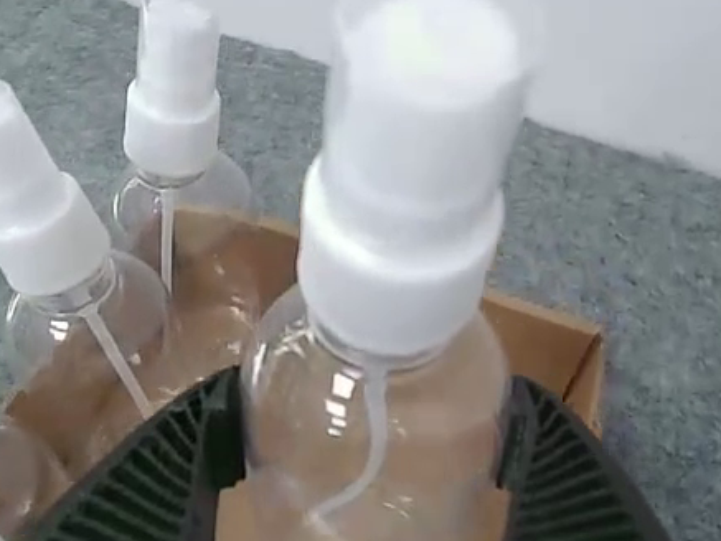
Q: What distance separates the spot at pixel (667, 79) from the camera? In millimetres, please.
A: 368 millimetres.
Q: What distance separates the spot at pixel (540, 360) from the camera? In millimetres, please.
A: 258 millimetres.
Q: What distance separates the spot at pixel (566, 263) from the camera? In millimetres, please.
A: 326 millimetres.
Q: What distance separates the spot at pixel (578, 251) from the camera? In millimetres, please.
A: 330 millimetres.
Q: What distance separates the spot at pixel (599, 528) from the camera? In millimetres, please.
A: 92 millimetres.
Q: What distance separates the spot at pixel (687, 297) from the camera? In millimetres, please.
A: 314 millimetres.
